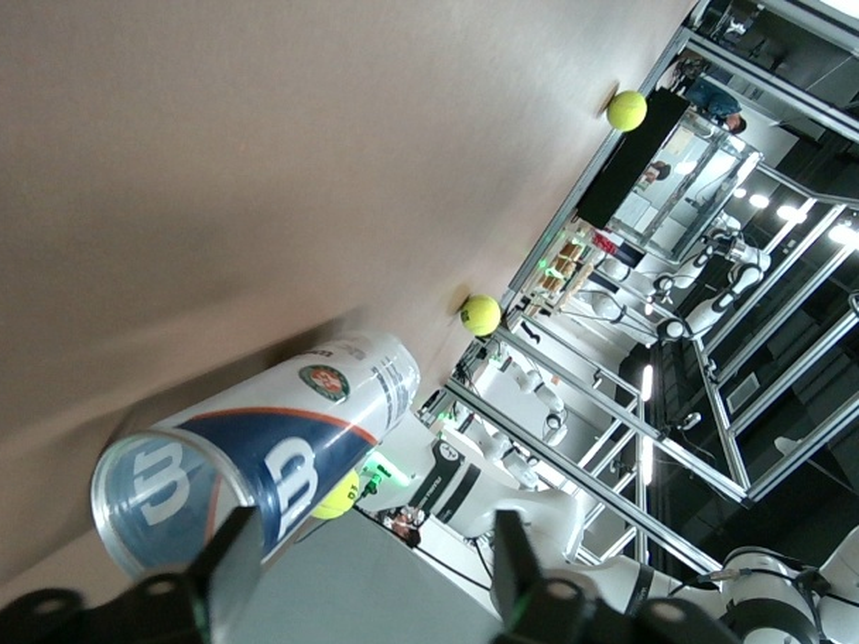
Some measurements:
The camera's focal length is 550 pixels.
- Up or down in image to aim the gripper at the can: Up.
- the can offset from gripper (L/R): 4.7cm left.
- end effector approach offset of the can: 4.4cm.
